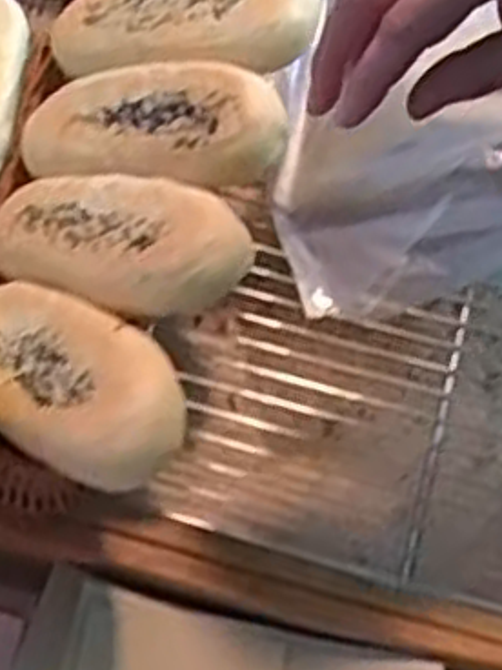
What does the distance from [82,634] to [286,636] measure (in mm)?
90

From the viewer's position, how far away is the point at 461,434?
62.7cm

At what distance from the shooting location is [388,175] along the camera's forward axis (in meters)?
0.589

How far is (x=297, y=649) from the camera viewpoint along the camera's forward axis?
1.765 ft

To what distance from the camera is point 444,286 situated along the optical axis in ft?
1.991

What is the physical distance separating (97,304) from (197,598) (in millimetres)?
139

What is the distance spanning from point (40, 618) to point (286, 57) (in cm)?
29.3

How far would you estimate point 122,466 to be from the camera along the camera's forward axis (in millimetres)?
461

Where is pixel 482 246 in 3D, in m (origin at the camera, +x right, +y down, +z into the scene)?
(0.112, -0.043, 0.597)

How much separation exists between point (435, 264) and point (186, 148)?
135 mm

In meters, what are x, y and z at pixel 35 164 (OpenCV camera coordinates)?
(-0.108, -0.085, 0.600)

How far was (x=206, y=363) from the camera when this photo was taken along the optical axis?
0.610 m

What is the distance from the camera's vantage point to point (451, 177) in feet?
1.852

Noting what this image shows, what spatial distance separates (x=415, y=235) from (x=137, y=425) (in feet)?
0.611

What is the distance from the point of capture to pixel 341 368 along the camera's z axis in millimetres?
623

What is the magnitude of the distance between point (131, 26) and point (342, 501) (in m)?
0.264

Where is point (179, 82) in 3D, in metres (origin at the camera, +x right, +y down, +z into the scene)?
(-0.034, -0.120, 0.576)

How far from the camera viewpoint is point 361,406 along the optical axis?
621 mm
